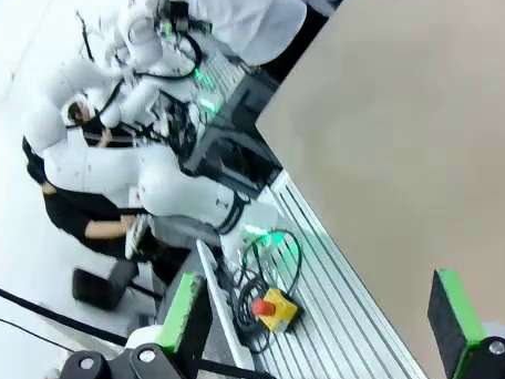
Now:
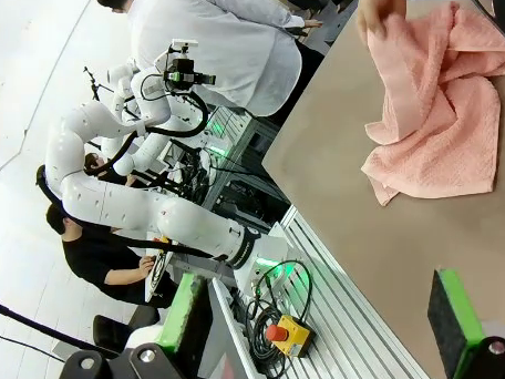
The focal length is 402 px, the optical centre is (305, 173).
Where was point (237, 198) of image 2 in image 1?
[224, 155]
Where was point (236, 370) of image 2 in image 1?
[219, 344]
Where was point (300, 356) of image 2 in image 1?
[286, 332]
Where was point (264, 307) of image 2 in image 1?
[250, 277]
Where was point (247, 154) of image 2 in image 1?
[238, 111]
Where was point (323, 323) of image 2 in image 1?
[312, 298]
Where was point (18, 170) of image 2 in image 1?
[3, 116]
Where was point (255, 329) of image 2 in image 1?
[239, 299]
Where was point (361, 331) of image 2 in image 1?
[352, 313]
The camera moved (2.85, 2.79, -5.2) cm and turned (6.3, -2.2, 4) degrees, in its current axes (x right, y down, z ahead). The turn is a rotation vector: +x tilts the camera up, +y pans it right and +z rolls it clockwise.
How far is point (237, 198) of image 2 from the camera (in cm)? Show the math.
Same point in image 1: (224, 155)
Lens distortion: small
Corrected for the turn = (224, 155) rotated by (-6.3, 2.2, -4) degrees = (240, 204)
Parallax in y = 204 - 198 = 6 px, too small to triangulate
Estimated depth ≈ 268.1 cm
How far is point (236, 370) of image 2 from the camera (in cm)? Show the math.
Same point in image 1: (219, 344)
Lens distortion: too large to triangulate
Estimated depth ≈ 100.4 cm
